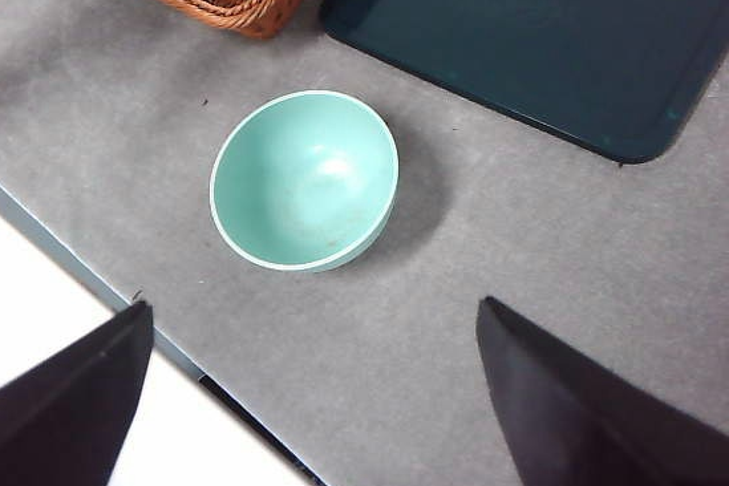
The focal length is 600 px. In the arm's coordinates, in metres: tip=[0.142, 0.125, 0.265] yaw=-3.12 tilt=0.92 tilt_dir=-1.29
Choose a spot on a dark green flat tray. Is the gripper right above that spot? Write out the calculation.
Dark green flat tray: pixel (531, 12)
Where the gripper would land: (453, 439)
Error right in the picture ≈ 0.084 m
Error up in the picture ≈ 0.275 m
Picture right, in the arm's axes = (cos(yaw), sin(yaw)) = (cos(-3.12), sin(-3.12)) = (-1.000, -0.022)
Picture up, in the arm's axes = (-sin(yaw), cos(yaw)) = (0.022, -1.000)
Move = error right × picture right + error up × picture up = 0.084 × (-1.000, -0.022) + 0.275 × (0.022, -1.000) = (-0.078, -0.277) m
Goal = tip + move = (0.142, 0.125) + (-0.078, -0.277) = (0.064, -0.152) m
Distance to move = √((-0.078)² + (-0.277)²) = 0.288 m
Lined up (within 0.02 m)? 0.288 ≥ 0.02, so no
